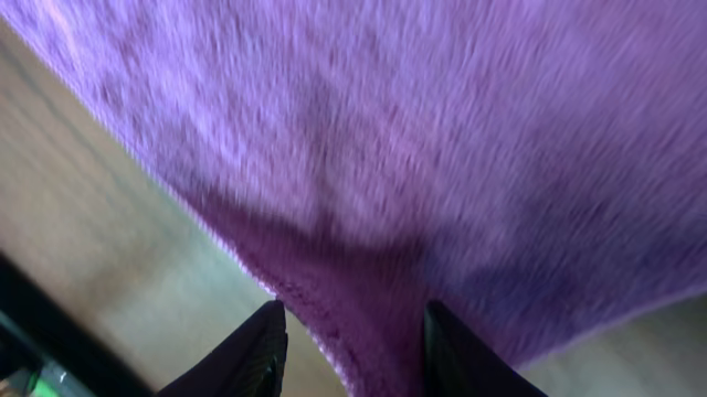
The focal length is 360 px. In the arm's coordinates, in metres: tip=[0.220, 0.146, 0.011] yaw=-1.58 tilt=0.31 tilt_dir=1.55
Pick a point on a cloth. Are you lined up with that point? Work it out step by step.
Cloth: pixel (421, 150)
Going straight down, the gripper lands at: (370, 282)
Gap right in the picture ≈ 0.012 m
Gap up in the picture ≈ 0.044 m
Picture right, in the arm's axes = (cos(yaw), sin(yaw)) = (cos(-1.58), sin(-1.58)) = (-0.009, -1.000)
Picture up, in the arm's axes = (-sin(yaw), cos(yaw)) = (1.000, -0.009)
Move = gap right × picture right + gap up × picture up = 0.012 × (-0.009, -1.000) + 0.044 × (1.000, -0.009) = (0.044, -0.012) m
Goal = tip + move = (0.220, 0.146) + (0.044, -0.012) = (0.264, 0.134) m
Length of the move = √(0.044² + (-0.012)²) = 0.046 m
Lined up (within 0.02 m)? 0.046 ≥ 0.02, so no
